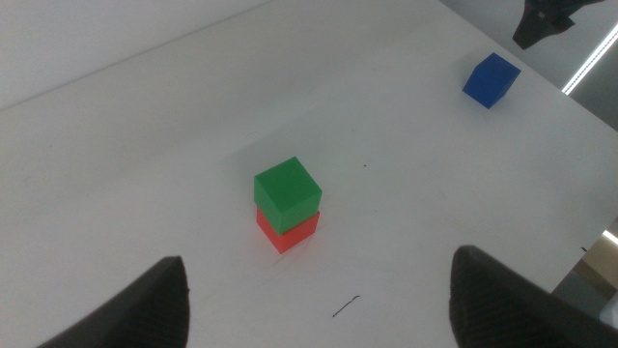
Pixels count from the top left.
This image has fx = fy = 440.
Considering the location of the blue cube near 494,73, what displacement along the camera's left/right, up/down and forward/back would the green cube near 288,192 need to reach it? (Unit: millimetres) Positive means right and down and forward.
[+293, -165, +207]

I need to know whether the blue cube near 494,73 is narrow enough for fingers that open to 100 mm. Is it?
Yes

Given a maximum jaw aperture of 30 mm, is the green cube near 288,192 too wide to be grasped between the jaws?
Yes

